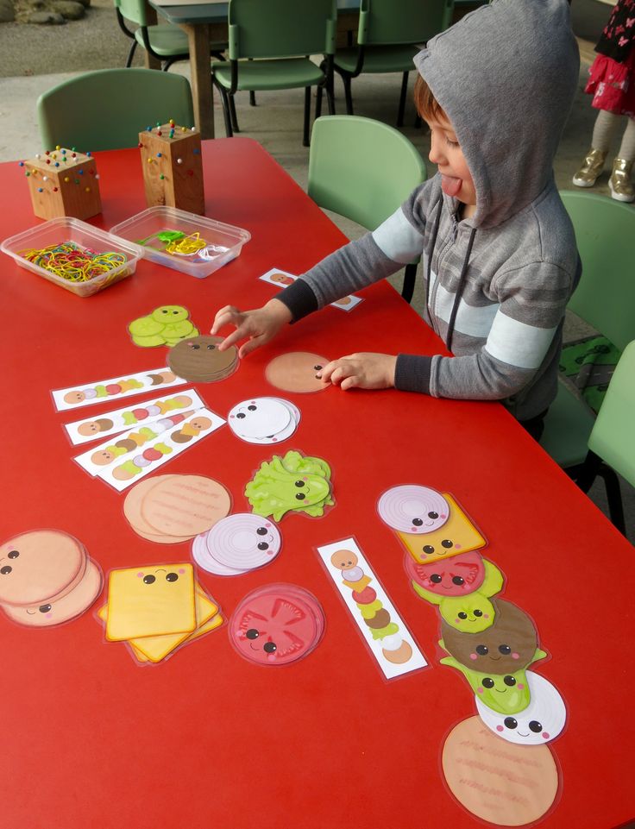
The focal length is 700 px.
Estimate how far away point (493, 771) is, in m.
0.611
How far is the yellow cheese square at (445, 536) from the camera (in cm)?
81.3
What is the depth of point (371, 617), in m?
0.738
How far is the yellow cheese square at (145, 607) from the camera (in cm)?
73.3
